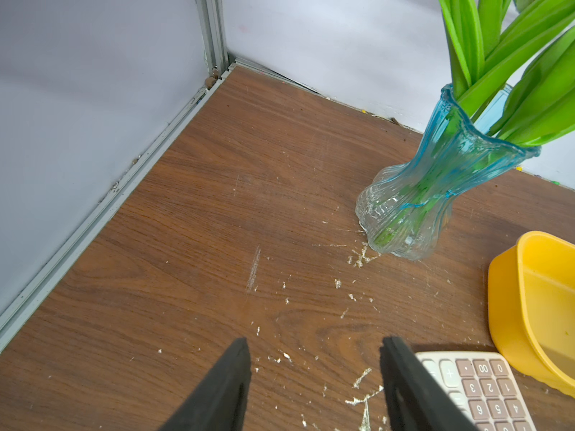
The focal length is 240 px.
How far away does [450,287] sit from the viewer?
30.2cm

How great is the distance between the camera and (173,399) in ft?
0.779

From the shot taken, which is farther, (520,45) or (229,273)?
(229,273)

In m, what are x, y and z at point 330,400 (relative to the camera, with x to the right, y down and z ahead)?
(0.044, 0.174, 0.241)

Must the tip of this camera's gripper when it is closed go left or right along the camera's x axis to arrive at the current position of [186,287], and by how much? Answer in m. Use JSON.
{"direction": "left", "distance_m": 0.121}

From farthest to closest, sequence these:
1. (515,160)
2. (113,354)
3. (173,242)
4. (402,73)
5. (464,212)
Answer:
1. (402,73)
2. (464,212)
3. (173,242)
4. (113,354)
5. (515,160)

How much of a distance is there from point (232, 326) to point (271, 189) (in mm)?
173

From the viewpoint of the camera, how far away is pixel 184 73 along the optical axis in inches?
16.86

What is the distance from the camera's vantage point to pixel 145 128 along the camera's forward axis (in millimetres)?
392

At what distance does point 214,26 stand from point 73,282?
410 millimetres

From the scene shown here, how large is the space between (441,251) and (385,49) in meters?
0.315

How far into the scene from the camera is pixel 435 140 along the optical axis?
0.191m

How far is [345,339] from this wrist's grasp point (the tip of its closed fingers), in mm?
199

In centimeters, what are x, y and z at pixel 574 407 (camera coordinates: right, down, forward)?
(33.1, 20.8, 24.6)

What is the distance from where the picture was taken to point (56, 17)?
0.253 metres

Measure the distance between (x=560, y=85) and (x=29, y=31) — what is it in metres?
0.425

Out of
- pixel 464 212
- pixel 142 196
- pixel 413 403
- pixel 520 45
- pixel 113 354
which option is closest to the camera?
pixel 413 403

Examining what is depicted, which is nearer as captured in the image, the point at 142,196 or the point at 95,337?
the point at 95,337

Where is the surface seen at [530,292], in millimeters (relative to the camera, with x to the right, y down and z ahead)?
(337, 100, 301)

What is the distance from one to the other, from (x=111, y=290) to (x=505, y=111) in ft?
1.303

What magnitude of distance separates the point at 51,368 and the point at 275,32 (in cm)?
50.5

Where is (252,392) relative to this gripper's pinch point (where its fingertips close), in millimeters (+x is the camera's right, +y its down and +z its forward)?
(-43, 112, 147)

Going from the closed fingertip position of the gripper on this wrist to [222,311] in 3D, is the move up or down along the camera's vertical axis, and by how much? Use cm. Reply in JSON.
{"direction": "down", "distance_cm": 4.9}

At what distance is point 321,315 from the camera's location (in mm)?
278

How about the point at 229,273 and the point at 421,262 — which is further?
the point at 421,262

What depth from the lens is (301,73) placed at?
46.0 centimetres

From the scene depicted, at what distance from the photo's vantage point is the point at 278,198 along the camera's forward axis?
1.133 feet
